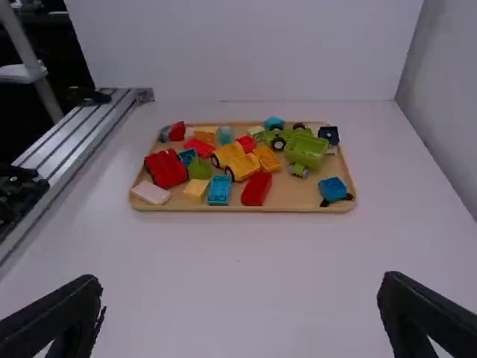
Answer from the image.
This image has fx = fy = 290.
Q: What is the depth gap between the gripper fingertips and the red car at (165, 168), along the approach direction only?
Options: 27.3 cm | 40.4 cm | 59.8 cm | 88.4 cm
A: 40.4 cm
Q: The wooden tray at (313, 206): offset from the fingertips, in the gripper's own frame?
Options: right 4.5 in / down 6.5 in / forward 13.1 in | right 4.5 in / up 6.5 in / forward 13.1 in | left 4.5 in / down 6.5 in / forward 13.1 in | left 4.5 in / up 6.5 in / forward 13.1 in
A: right 4.5 in / down 6.5 in / forward 13.1 in
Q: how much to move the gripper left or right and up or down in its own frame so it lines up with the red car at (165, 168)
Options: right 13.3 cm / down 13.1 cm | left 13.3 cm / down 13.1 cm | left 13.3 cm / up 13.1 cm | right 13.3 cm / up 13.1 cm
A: left 13.3 cm / down 13.1 cm
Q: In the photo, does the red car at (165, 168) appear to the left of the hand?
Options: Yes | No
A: Yes
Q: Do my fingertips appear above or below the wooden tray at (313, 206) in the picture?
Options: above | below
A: below
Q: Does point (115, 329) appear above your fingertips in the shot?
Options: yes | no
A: no
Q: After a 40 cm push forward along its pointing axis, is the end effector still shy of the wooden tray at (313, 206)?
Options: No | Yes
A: No
